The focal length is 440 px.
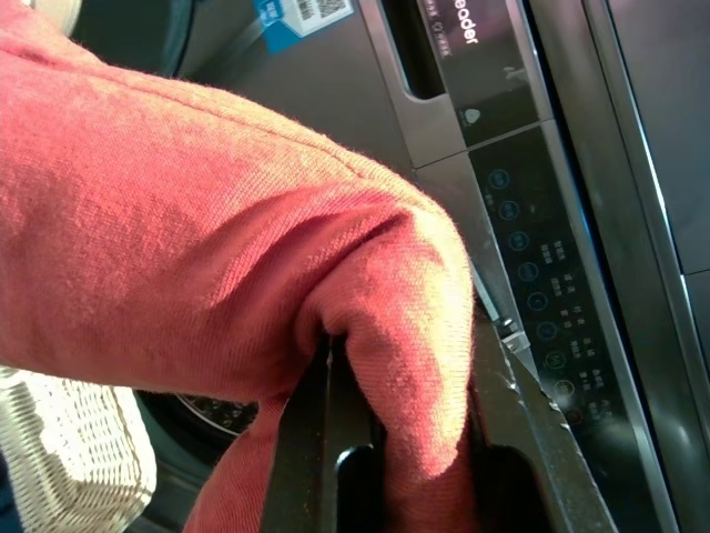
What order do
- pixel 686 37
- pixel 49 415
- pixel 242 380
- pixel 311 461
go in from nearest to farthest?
pixel 311 461 < pixel 242 380 < pixel 686 37 < pixel 49 415

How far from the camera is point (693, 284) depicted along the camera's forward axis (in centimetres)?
29.4

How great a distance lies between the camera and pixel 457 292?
83 millimetres

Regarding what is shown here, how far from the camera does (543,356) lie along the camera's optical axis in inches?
13.10

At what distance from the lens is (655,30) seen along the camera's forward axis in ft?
0.894

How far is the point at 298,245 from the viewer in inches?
3.70

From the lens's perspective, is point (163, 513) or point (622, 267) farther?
point (163, 513)

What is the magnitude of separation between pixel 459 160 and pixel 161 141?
0.248 m

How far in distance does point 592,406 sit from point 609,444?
1.35 inches

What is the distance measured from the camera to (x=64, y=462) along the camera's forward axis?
0.409 meters

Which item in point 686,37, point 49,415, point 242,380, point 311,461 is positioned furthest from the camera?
point 49,415

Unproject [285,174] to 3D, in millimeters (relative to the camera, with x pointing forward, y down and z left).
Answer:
(104, -23, 16)

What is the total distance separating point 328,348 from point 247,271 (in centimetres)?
2.6

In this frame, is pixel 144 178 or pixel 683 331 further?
pixel 683 331

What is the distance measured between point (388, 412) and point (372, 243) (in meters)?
0.032

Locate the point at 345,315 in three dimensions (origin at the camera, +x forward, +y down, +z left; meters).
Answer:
(0.082, 0.008, 0.001)

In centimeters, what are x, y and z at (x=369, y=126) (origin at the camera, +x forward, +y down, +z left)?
(33.0, -11.0, -1.4)

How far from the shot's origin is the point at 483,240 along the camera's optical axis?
326 millimetres

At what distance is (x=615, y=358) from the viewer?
319 millimetres

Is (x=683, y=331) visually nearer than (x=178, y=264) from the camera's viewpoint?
No

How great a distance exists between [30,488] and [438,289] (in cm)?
45.2

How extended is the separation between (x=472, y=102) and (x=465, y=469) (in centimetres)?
29.0

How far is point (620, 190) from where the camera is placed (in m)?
0.294
